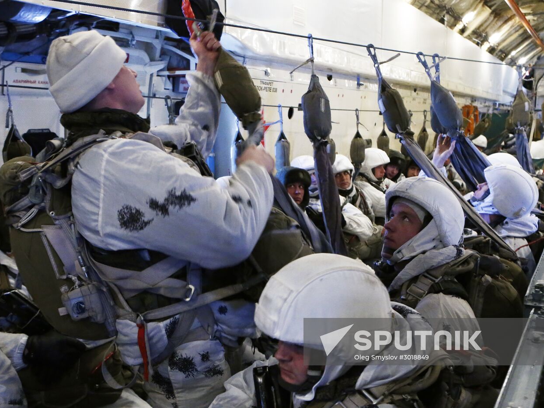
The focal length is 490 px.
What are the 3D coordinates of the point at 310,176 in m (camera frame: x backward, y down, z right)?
(-4.10, -0.23, 0.32)

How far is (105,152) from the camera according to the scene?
1209 millimetres

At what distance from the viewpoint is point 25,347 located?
1729 millimetres

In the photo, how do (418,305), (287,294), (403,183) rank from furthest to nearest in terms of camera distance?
1. (403,183)
2. (418,305)
3. (287,294)

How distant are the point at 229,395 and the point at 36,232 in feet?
2.27

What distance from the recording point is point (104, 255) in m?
1.30

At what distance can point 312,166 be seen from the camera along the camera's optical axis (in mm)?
4256

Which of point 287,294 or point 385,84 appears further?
point 385,84

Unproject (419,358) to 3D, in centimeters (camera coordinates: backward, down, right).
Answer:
(-117, 37, 35)

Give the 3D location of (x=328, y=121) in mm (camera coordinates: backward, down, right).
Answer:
(-2292, -387, 265)

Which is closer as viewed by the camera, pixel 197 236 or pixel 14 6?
pixel 197 236

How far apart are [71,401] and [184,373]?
0.65m

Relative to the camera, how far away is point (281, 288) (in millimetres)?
1162

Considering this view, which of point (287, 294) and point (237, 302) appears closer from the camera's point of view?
point (287, 294)

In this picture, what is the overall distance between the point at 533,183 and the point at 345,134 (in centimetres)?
290

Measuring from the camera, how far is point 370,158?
17.8ft

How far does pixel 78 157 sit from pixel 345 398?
887mm

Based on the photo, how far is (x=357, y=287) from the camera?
114 centimetres

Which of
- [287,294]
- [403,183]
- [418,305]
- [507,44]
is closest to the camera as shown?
[287,294]

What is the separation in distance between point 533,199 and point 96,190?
2.83 meters

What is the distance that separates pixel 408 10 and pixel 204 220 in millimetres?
6942

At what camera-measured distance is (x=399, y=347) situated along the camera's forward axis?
117cm

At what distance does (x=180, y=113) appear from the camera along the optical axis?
1.85 metres
